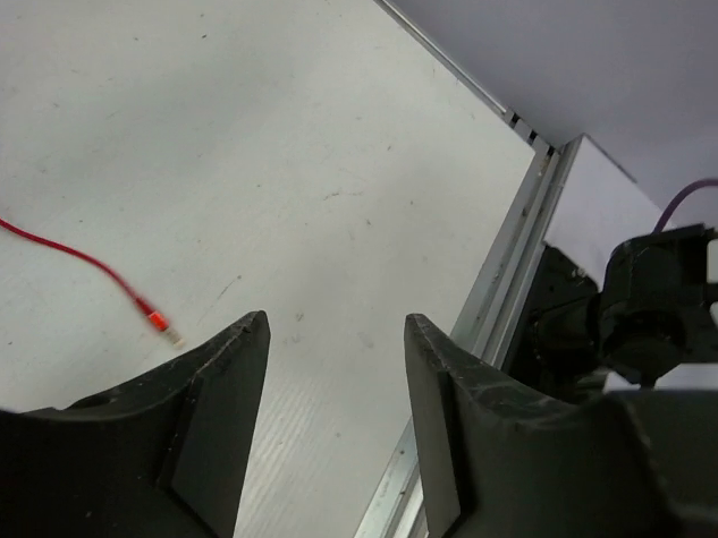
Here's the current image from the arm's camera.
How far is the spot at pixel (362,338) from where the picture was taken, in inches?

12.6 in

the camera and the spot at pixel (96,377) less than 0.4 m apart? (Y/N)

Y

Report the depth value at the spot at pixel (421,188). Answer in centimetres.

39.7 cm

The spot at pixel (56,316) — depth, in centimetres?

23.8 cm

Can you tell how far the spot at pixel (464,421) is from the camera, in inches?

2.8 in

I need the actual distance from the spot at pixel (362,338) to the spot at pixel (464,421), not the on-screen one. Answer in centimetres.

24.9 cm

